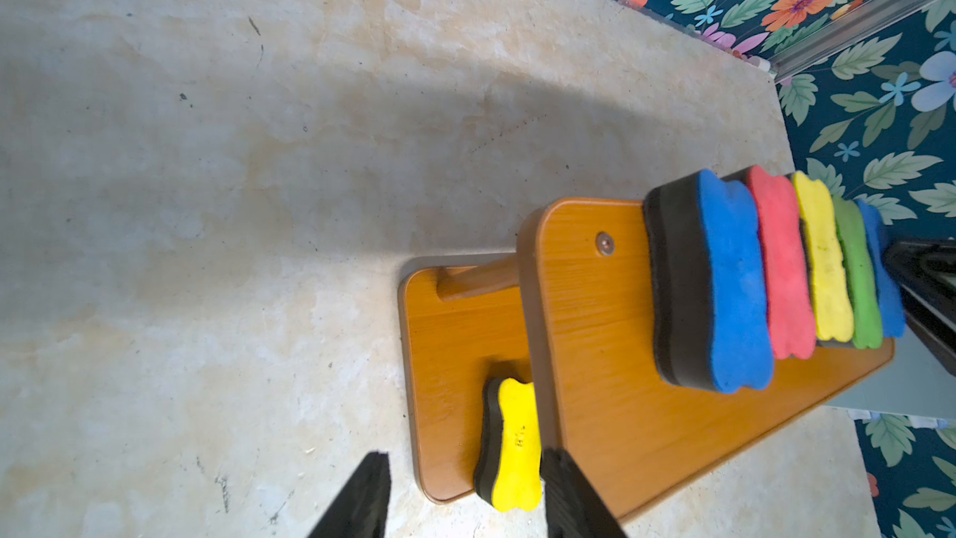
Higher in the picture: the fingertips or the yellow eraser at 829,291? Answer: In the picture, the yellow eraser at 829,291 appears higher than the fingertips.
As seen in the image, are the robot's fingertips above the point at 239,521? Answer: Yes.
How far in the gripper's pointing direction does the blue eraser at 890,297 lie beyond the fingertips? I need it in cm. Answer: That'd be 9.2 cm.
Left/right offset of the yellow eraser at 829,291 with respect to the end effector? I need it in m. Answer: Roughly 0.155 m to the right for the yellow eraser at 829,291.
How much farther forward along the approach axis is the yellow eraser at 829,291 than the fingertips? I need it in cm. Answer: Roughly 7.2 cm ahead of the tips.
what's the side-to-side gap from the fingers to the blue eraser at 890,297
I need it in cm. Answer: Something like 21.0 cm to the right.
